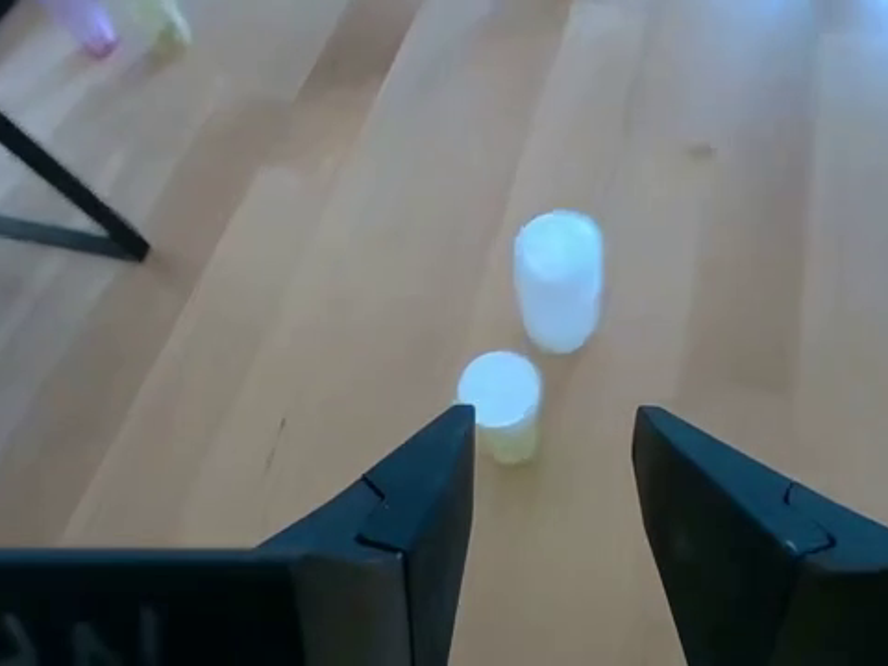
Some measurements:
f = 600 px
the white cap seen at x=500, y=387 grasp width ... 3 cm
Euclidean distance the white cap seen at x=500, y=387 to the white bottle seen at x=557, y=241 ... 6 cm
